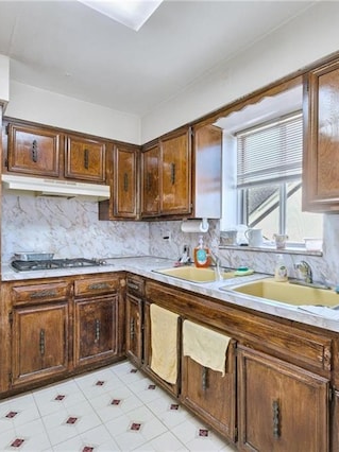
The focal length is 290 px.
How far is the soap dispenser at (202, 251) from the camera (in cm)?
257.4
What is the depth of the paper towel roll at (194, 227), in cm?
272.3
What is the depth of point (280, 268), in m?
1.976
